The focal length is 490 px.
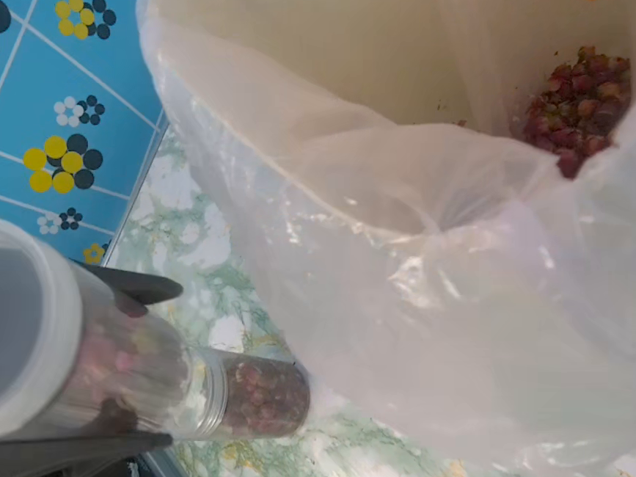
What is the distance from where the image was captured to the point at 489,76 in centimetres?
32.5

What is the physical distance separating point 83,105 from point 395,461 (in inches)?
22.09

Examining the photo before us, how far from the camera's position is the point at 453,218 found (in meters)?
0.108

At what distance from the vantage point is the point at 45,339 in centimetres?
12.0

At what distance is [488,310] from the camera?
0.104 m

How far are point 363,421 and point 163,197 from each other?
1.181 ft

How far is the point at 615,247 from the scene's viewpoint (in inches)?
3.79

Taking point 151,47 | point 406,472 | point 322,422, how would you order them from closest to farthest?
point 151,47 < point 406,472 < point 322,422

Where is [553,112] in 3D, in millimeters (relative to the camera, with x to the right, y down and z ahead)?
(150, -74, 337)

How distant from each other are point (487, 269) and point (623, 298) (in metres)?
0.027

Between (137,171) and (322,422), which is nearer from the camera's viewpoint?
(322,422)

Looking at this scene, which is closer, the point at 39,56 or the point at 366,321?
the point at 366,321

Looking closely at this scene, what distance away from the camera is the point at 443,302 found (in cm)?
10.8

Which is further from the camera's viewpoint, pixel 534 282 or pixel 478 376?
pixel 478 376

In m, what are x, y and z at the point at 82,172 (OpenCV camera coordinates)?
(-0.326, -0.085, 0.666)

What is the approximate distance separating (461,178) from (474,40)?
0.723 feet

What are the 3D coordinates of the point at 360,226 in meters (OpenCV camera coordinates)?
(0.010, -0.002, 0.117)

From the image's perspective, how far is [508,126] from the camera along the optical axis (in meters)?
0.348

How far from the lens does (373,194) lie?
0.395 ft

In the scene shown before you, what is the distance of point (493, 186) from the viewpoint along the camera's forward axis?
0.114 meters

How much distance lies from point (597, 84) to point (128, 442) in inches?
12.86

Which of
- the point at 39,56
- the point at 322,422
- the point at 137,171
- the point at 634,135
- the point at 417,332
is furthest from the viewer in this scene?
the point at 137,171
